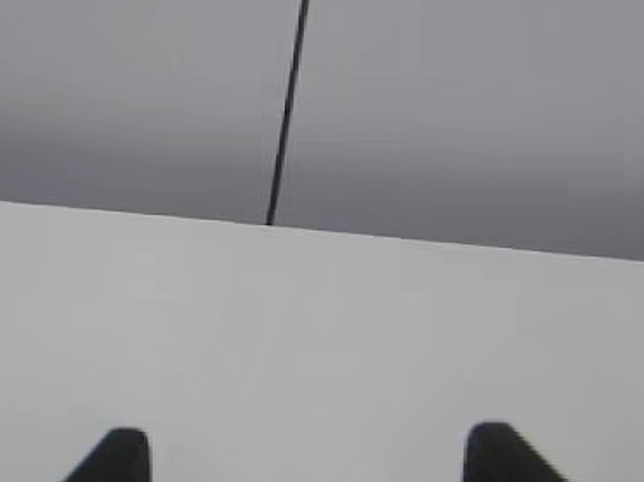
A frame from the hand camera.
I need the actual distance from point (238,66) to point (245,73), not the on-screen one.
0.8 cm.
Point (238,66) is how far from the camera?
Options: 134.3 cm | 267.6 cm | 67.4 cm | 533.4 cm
67.4 cm
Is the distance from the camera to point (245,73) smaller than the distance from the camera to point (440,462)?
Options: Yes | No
No
